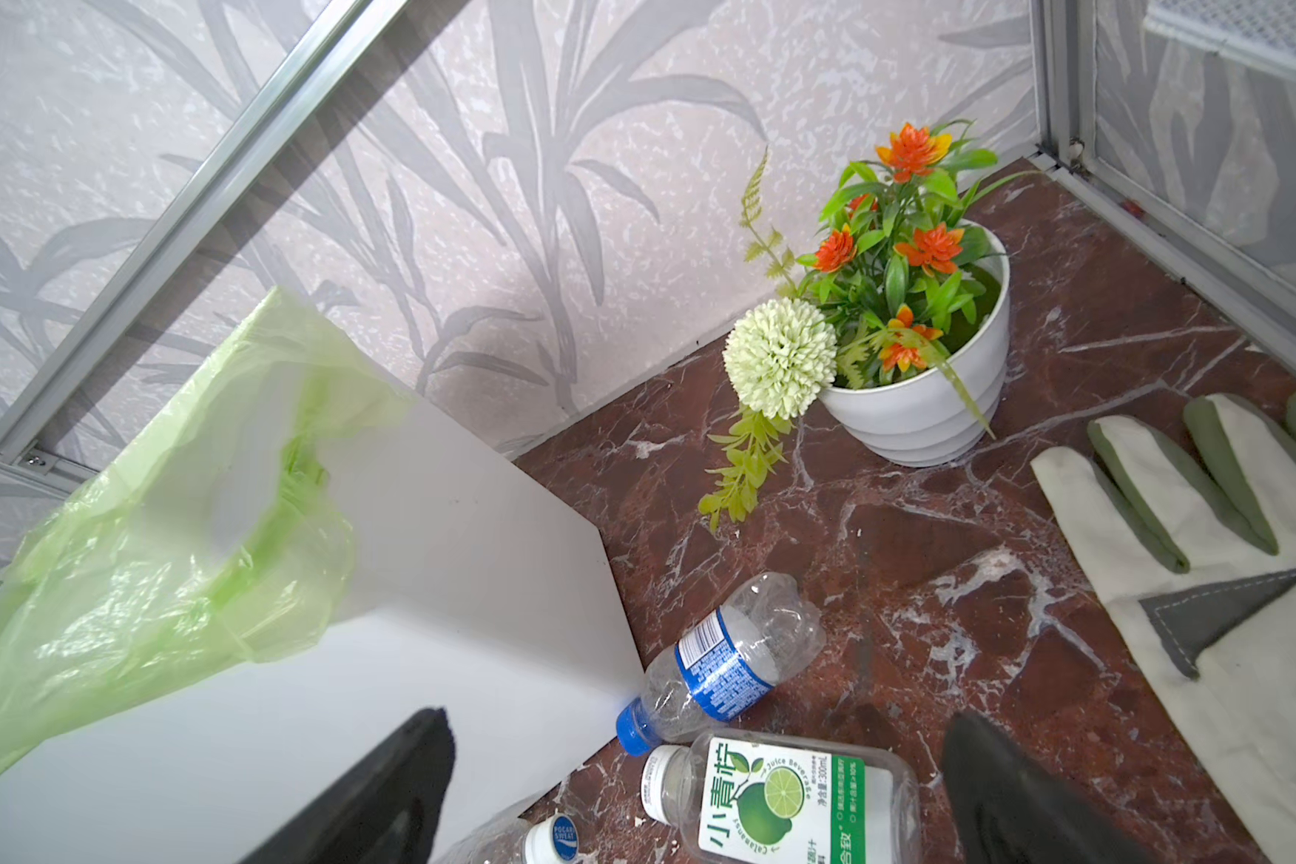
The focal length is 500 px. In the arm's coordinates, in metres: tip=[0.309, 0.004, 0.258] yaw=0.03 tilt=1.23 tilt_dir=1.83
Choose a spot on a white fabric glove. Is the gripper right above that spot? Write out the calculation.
White fabric glove: at (1228, 615)
Where the gripper would land: (947, 832)
Error right in the picture ≈ 0.149 m
Error up in the picture ≈ 0.071 m
Picture right, in the arm's axes = (cos(yaw), sin(yaw)) = (cos(0.03), sin(0.03)) = (1.000, 0.030)
Picture up, in the arm's axes = (-sin(yaw), cos(yaw)) = (-0.030, 1.000)
Move = error right * picture right + error up * picture up = 0.149 * (1.000, 0.030) + 0.071 * (-0.030, 1.000) = (0.147, 0.075) m
New position = tip + move = (0.309, 0.004) + (0.147, 0.075) = (0.456, 0.079) m
Length of the move = sqrt(0.147^2 + 0.075^2) = 0.165 m
Lined up (within 0.02 m)? 0.165 >= 0.02, so no
